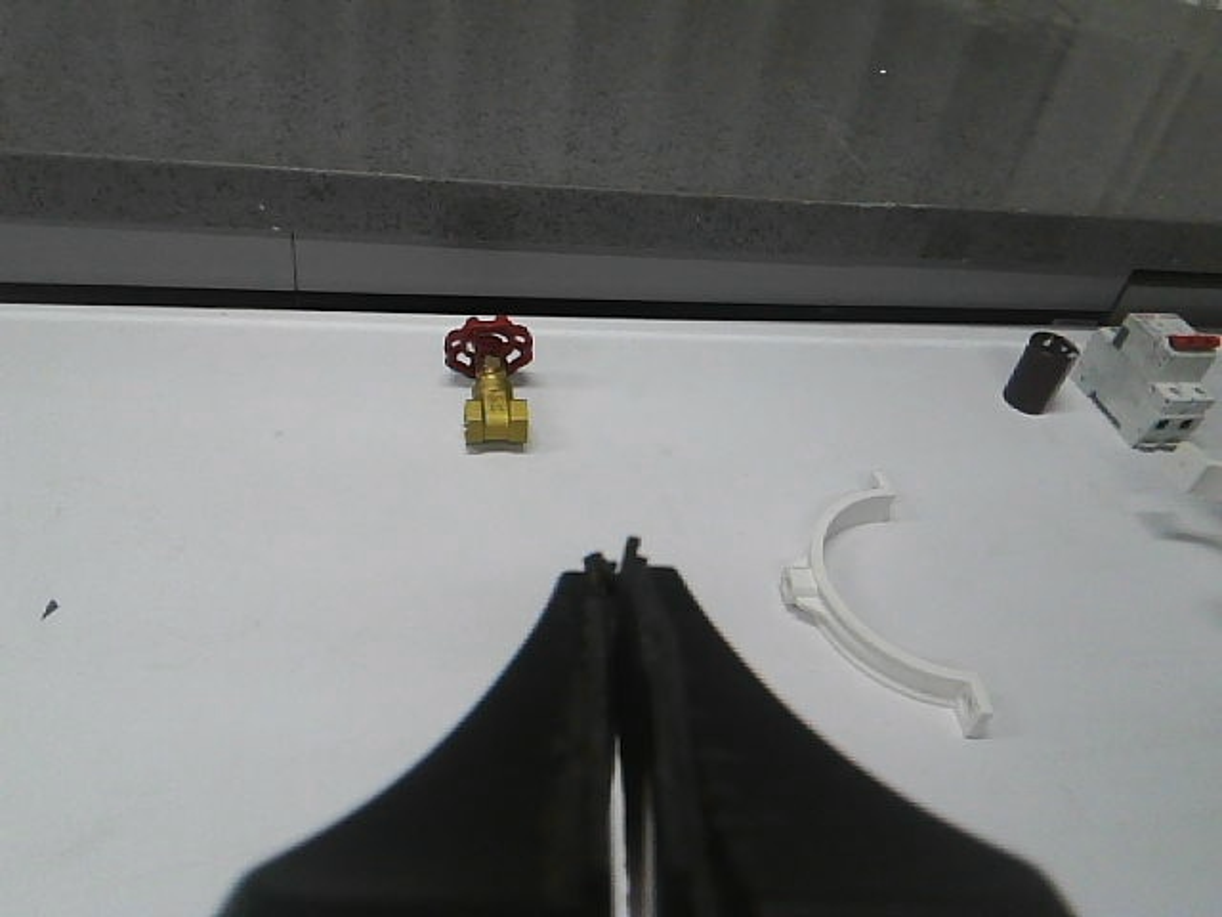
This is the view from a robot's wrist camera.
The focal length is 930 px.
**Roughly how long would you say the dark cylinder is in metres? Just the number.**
0.05

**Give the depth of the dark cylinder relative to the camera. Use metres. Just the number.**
0.59

